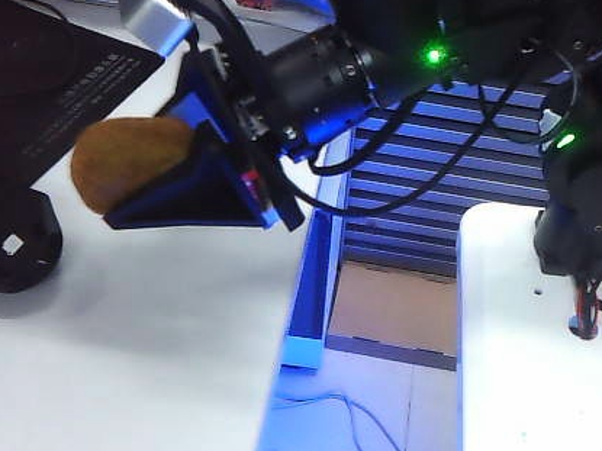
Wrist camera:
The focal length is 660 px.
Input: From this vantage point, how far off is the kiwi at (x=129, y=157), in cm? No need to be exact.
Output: Roughly 35 cm from the viewpoint.
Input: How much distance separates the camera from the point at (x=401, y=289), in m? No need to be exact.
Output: 1.36 m, roughly.
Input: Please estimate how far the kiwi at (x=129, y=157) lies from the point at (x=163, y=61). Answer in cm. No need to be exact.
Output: Straight line: 29 cm.
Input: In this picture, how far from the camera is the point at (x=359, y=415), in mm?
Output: It's about 1221 mm away.
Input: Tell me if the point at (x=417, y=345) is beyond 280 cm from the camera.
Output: Nope.
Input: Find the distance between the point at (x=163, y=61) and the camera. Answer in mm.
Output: Close to 611 mm.
